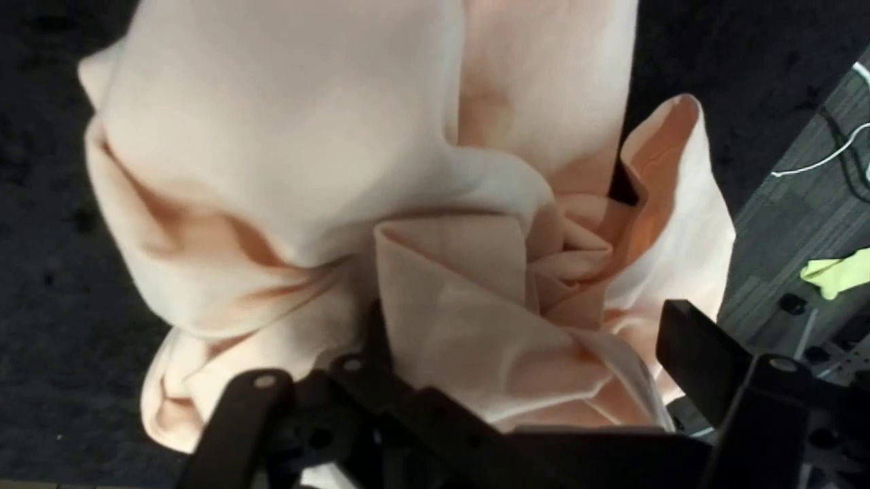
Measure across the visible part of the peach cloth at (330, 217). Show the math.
Actual span: about 19.3 cm
Edge pixels: (110, 229), (723, 198)
Span in the image = sqrt((723 - 110)^2 + (229 - 198)^2) = 614 px
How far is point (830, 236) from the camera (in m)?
1.484
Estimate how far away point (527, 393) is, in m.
0.145
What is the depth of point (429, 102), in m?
0.122
